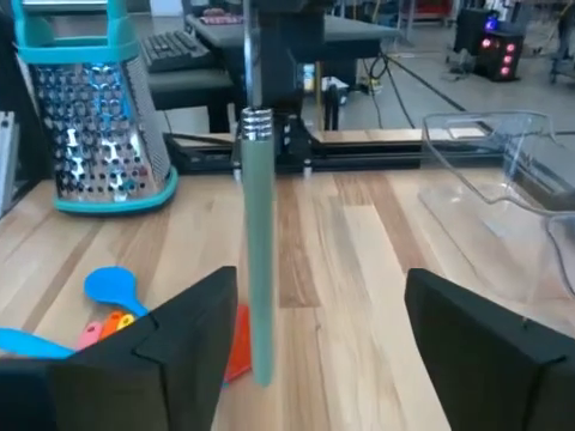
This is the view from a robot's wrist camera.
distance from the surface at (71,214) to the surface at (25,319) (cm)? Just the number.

18.9

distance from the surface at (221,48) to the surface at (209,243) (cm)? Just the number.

56.6

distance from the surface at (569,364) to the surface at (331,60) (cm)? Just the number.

96.8

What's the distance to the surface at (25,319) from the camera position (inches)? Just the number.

14.1

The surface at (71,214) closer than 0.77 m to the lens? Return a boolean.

True

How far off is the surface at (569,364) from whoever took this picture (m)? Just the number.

0.055

